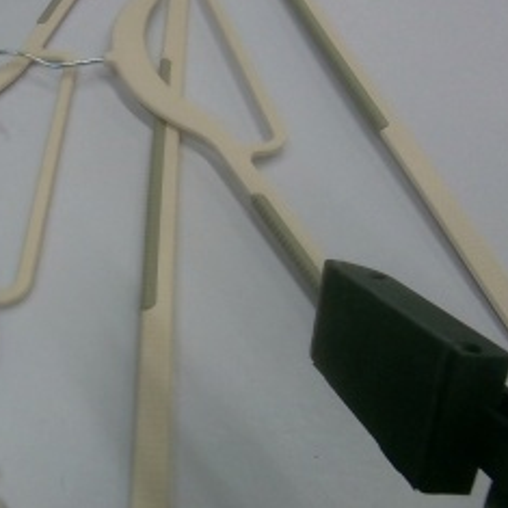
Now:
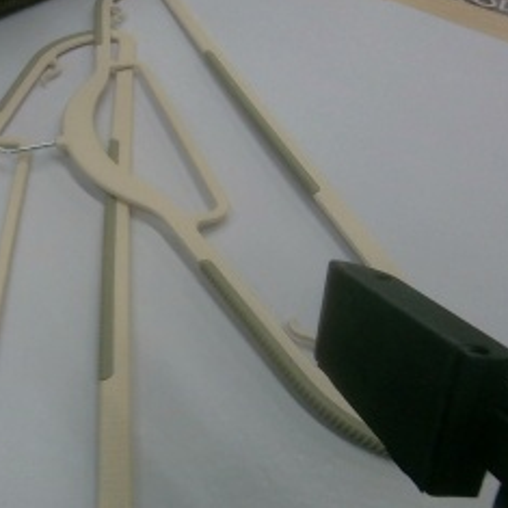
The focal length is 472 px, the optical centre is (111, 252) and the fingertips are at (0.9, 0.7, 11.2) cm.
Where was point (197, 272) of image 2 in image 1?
[249, 206]
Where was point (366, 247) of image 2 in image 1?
[434, 192]
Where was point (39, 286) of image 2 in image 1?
[82, 211]
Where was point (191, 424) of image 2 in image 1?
[233, 360]
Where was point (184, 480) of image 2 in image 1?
[224, 413]
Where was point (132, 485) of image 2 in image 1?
[172, 413]
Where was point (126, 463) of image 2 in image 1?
[166, 392]
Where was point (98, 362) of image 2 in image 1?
[140, 293]
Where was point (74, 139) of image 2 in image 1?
[123, 56]
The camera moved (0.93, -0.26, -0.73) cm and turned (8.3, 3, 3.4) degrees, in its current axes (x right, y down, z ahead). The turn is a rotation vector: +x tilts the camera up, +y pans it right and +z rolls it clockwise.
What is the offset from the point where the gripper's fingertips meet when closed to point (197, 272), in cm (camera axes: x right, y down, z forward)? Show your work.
Match in image 1: (249, 206)
Lens distortion: small
Corrected for the turn = (249, 206) rotated by (-8.3, -3, -3.4) degrees = (221, 267)
Parallax in x = 221 - 197 = 24 px
Pixels from centre = 221 - 111 = 110 px
Depth = (focal length * move right - pixels from centre * move ahead) / parallax = (472 * 0.93 - 110 * (-0.73)) / 24 = (438.96 - (-80.3)) / 24 = 519.26 / 24 = 21.6 cm
Right of the camera = (x - centre x) * depth / focal length = (197 - 111) * 21.6 / 472 = 3.9 cm
Down from the camera = (y - centre y) * depth / focal length = (272 - 252) * 21.6 / 472 = 0.9 cm
Offset = (right, down, depth) - fingertips = (3.9, 0.9, 21.6) - (0.9, 0.7, 11.2) = (3.0, 0.2, 10.4) cm
Between the fingers? no
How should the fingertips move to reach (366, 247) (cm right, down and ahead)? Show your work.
Match in image 1: (434, 192)
Lens distortion: small
Corrected for the turn = (434, 192) rotated by (-8.3, -3, -3.4) degrees = (394, 244)
Parallax in x = 394 - 366 = 28 px
Pixels from centre = 394 - 111 = 283 px
Depth = (focal length * move right - pixels from centre * move ahead) / parallax = (472 * 0.93 - 283 * (-0.73)) / 28 = (438.96 - (-206.59)) / 28 = 645.55 / 28 = 23.1 cm
Right of the camera = (x - centre x) * depth / focal length = (366 - 111) * 23.1 / 472 = 12.5 cm
Down from the camera = (y - centre y) * depth / focal length = (247 - 252) * 23.1 / 472 = -0.2 cm
Offset = (right, down, depth) - fingertips = (12.5, -0.2, 23.1) - (0.9, 0.7, 11.2) = (11.6, -0.9, 11.9) cm
Between the fingers? no
